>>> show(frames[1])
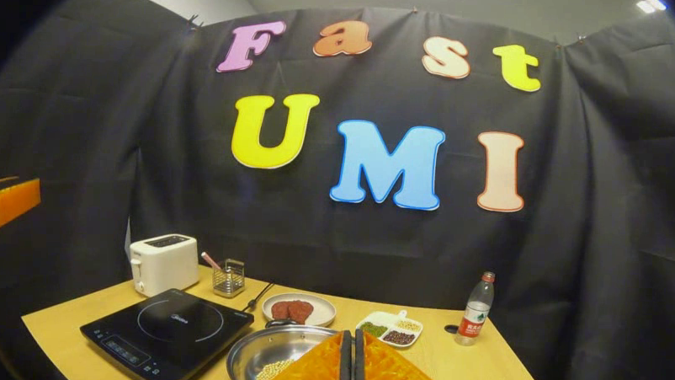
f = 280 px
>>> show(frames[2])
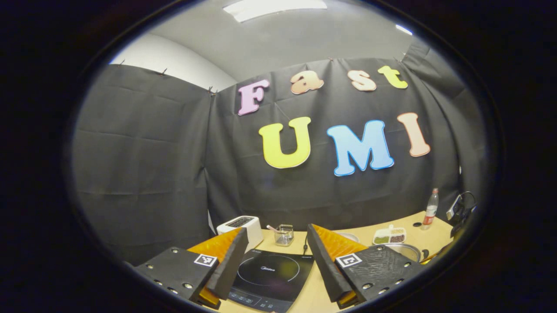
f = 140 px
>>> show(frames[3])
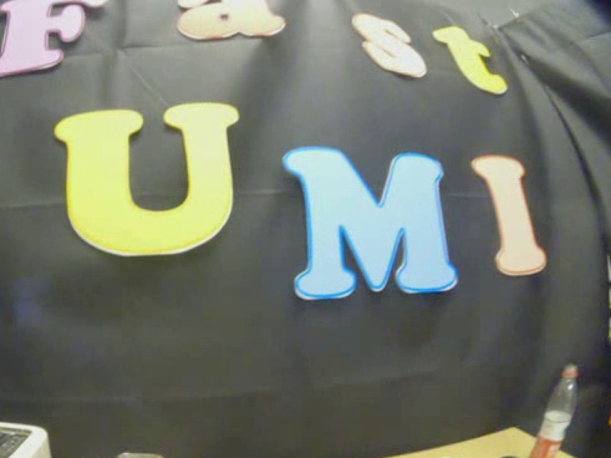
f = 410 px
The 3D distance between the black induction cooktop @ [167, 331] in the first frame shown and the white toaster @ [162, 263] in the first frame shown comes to 29.2cm.
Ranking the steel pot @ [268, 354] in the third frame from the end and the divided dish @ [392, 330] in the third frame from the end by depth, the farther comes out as the divided dish.
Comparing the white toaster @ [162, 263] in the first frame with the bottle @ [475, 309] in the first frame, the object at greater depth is the white toaster.
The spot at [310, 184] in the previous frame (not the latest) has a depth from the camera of 79.4cm.
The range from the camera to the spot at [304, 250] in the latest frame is 74.8cm.
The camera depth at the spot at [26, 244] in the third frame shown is 59.3cm.
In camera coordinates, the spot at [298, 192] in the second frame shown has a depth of 81.5cm.
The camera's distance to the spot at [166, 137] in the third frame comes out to 72.8cm.
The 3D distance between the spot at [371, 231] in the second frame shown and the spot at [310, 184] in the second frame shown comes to 49.8cm.
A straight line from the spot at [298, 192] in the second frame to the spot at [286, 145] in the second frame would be 33.9cm long.
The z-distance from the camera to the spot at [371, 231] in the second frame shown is 54.3cm.
